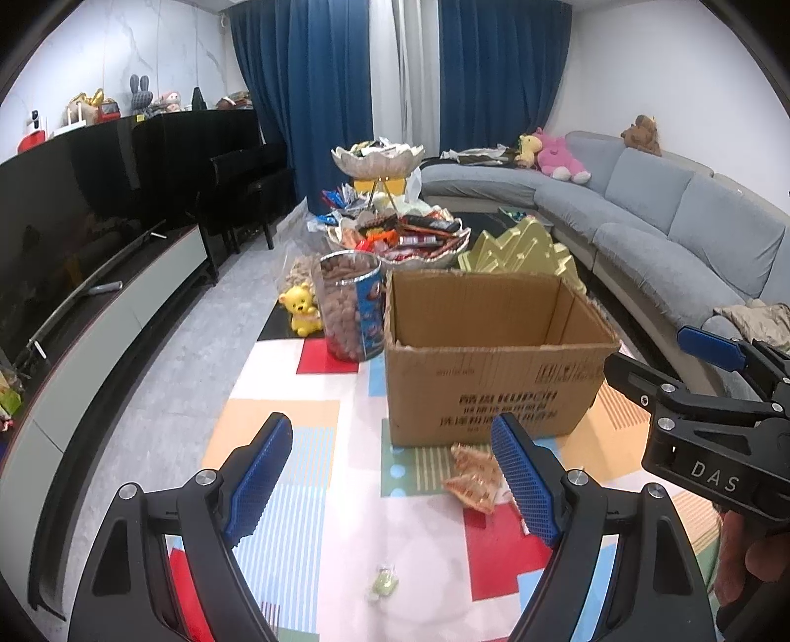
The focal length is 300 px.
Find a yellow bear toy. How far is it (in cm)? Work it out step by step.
Location: (305, 319)
Endpoints: (291, 287), (312, 332)
Size in the image = √((312 − 291)² + (332 − 287)²) = 50 px
Physical size ≈ 8.4 cm
Depth = focal length × physical size ÷ size in the image = 300 × 8.4 ÷ 50 = 50.4 cm
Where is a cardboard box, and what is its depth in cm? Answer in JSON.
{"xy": [456, 378], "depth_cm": 25.9}
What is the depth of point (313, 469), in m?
0.320
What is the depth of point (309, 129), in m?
2.013
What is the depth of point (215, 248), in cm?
176.8
